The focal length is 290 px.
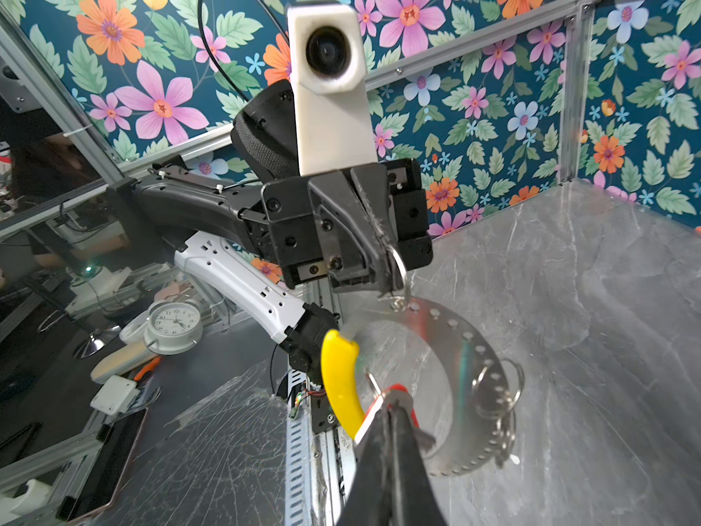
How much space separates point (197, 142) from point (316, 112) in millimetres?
554

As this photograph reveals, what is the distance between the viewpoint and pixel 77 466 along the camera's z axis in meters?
0.640

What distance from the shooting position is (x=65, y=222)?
0.763 m

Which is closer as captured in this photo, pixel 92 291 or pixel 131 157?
pixel 131 157

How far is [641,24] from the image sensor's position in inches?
19.09

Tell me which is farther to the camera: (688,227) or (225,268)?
(688,227)

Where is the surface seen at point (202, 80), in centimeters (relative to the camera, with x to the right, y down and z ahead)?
(-27.3, -32.4, 59.0)

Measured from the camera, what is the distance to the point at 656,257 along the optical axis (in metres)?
0.481

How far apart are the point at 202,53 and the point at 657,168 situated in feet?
3.081

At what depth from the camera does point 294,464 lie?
47.9cm

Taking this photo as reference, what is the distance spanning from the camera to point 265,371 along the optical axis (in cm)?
63.8

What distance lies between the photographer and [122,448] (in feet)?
2.063

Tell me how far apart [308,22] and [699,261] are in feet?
2.356

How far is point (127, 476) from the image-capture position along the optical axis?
58.7cm

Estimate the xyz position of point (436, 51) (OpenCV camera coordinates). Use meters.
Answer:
(0.183, -0.418, 0.592)

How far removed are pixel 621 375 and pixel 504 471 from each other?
215 mm

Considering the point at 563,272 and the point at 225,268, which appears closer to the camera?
the point at 225,268
